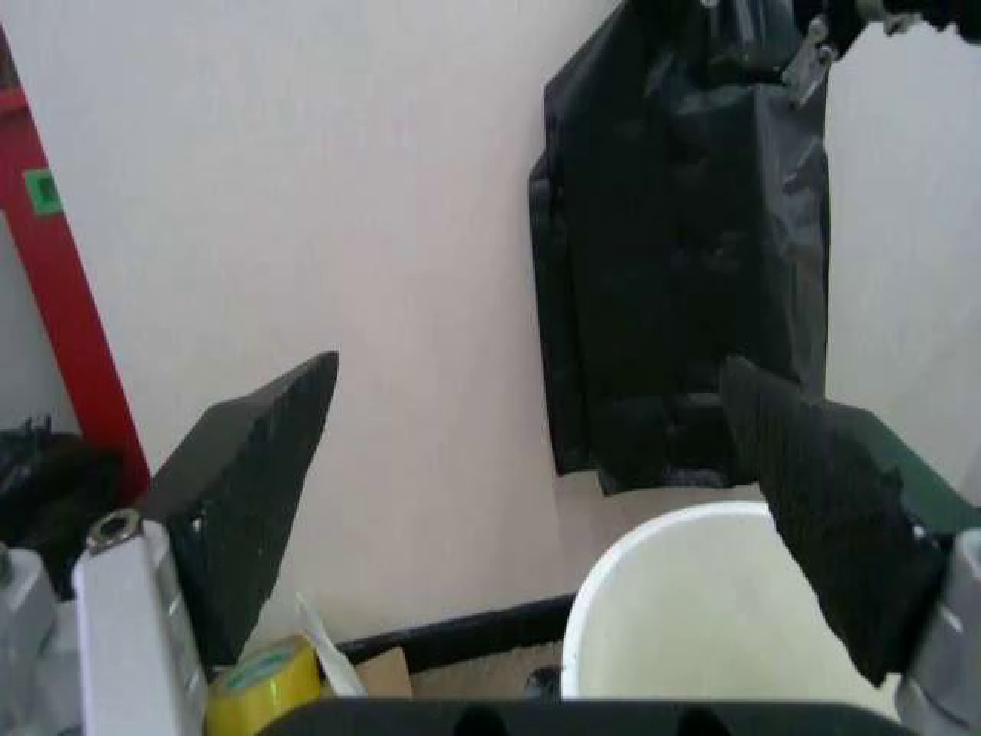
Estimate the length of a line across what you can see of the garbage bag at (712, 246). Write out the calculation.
Real size ≈ 30.4 cm
Opposite edges: (532, 246), (828, 246)
Size in the image = 828 - 532 = 296 px
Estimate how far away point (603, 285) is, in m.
0.486
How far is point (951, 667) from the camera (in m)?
0.071
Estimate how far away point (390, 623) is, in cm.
62.8
